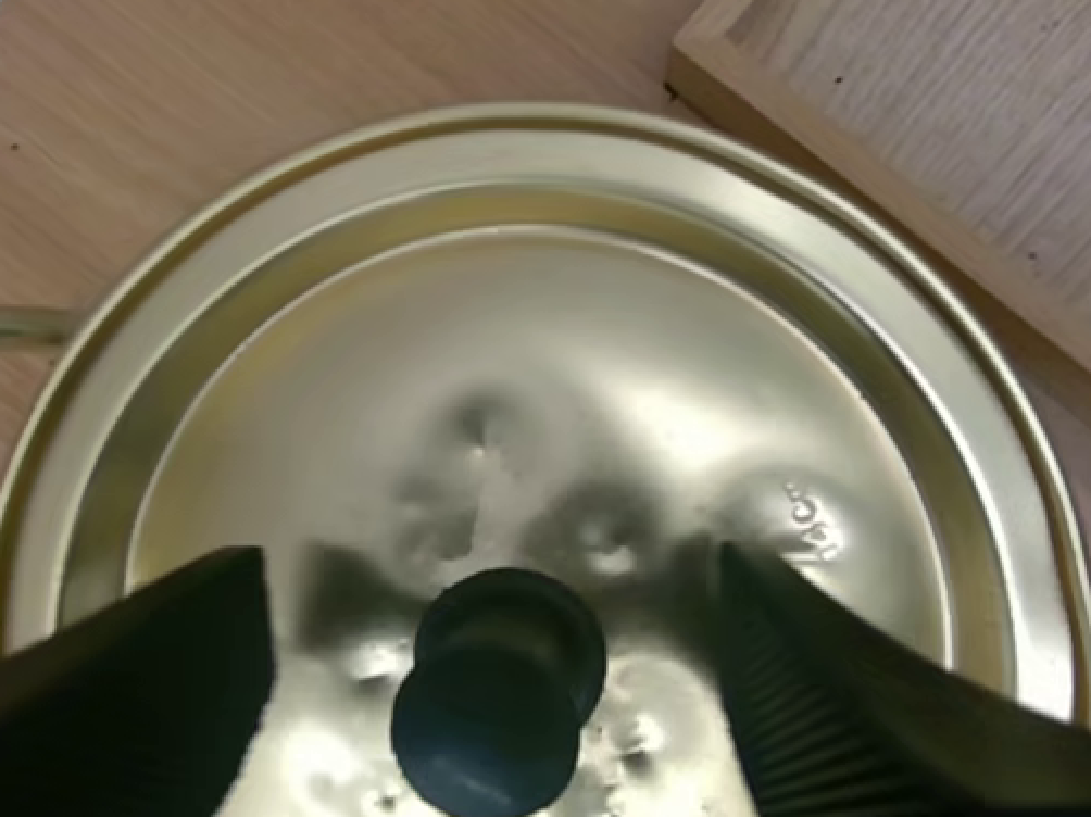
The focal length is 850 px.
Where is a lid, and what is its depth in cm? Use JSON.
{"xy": [574, 344], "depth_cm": 13.2}
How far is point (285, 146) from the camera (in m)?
0.21
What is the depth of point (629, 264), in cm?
13.4
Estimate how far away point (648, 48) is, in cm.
20.2
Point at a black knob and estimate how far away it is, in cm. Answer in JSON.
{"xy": [496, 698], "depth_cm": 10.0}
